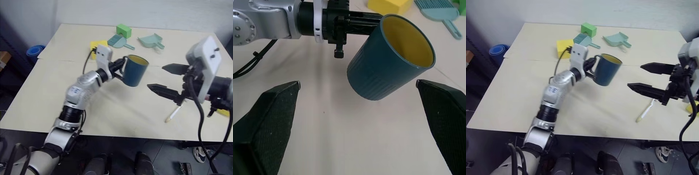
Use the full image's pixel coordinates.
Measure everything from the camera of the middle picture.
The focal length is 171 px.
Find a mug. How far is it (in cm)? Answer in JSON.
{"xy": [389, 60], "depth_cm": 17.1}
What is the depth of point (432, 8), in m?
0.512
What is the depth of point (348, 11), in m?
0.223
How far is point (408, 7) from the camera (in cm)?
49.5
